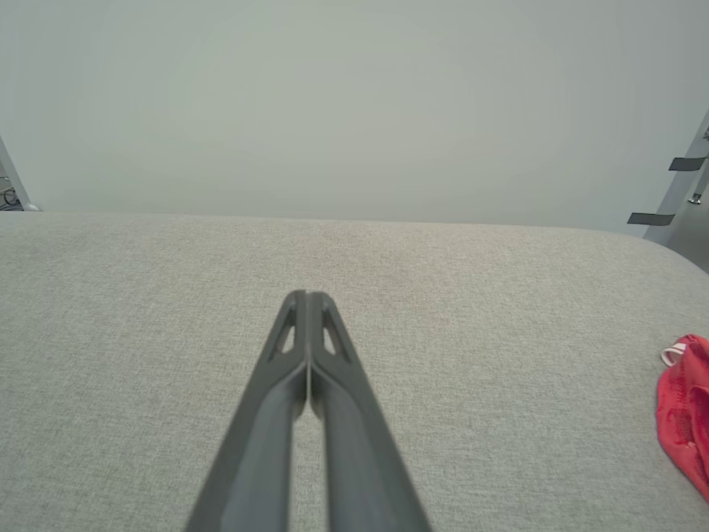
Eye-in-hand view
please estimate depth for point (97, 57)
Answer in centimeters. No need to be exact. 57 cm
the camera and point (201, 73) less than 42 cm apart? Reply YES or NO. NO
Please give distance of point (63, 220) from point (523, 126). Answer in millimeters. 657 mm
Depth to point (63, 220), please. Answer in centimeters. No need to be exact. 46 cm
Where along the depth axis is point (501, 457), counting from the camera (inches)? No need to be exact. 9 in
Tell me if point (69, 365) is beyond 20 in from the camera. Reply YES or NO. NO
